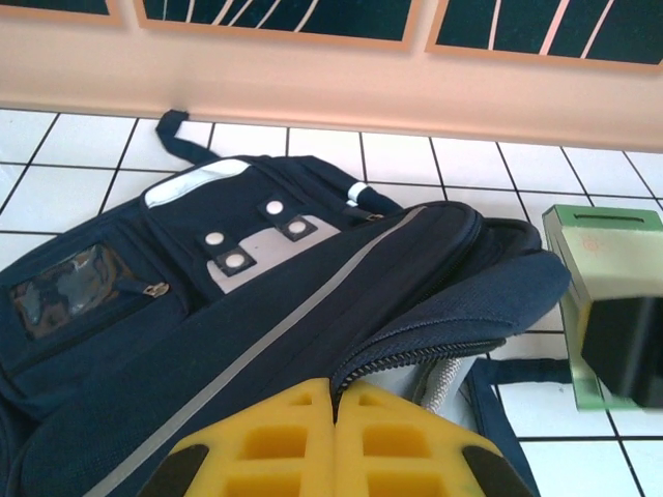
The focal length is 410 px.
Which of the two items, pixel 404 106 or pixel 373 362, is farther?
pixel 404 106

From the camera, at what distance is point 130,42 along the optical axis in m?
0.498

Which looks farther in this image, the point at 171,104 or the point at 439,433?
the point at 171,104

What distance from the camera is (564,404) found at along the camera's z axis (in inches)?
14.48

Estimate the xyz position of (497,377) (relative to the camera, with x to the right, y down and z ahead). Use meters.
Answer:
(0.155, 0.117, 0.376)

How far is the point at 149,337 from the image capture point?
0.336 m

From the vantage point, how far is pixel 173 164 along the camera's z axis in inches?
19.60

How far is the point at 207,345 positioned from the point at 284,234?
15.1cm

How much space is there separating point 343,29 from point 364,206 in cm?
23.0

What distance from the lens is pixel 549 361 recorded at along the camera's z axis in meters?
0.391

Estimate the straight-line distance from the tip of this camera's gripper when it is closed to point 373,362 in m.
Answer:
0.016

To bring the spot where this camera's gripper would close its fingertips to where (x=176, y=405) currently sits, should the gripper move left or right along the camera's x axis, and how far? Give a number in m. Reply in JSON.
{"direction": "left", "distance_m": 0.102}

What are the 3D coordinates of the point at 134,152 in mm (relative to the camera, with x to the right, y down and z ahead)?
(-241, -121, 503)

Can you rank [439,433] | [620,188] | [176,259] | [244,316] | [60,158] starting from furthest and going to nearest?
[620,188], [60,158], [176,259], [244,316], [439,433]

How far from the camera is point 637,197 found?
550 millimetres

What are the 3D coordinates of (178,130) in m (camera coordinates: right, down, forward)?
(-0.198, -0.157, 0.536)

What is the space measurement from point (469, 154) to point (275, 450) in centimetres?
55.9

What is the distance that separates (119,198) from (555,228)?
17.14 inches

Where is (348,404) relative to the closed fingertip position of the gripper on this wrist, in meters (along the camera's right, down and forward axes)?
(0.002, -0.005, -0.016)

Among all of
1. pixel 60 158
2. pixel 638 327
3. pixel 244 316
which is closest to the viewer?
pixel 638 327

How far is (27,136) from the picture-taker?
19.72 inches

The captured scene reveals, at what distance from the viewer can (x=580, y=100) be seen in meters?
0.579

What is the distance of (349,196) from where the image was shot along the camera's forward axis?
1.457 ft

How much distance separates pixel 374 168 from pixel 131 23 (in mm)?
339

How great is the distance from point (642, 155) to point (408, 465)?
73.2cm

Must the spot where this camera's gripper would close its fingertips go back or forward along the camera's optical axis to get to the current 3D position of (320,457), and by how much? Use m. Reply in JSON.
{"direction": "back", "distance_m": 0.032}
